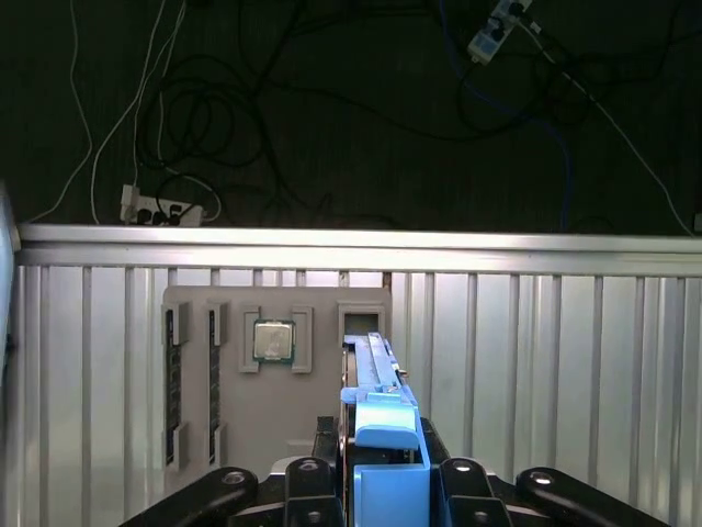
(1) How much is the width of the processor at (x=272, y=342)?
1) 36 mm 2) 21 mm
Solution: 1)
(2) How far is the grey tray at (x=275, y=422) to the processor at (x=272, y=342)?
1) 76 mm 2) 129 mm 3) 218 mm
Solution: 1)
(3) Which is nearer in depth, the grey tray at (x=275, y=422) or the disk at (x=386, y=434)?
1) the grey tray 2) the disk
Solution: 2)
